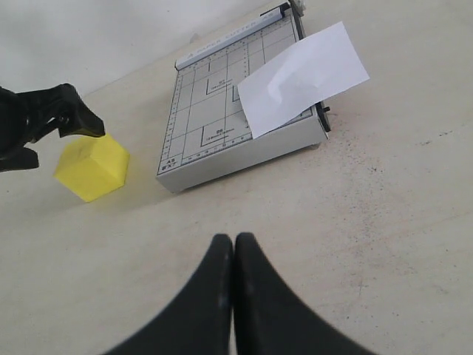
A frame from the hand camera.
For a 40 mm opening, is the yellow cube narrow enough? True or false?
false

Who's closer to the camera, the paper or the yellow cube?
the paper

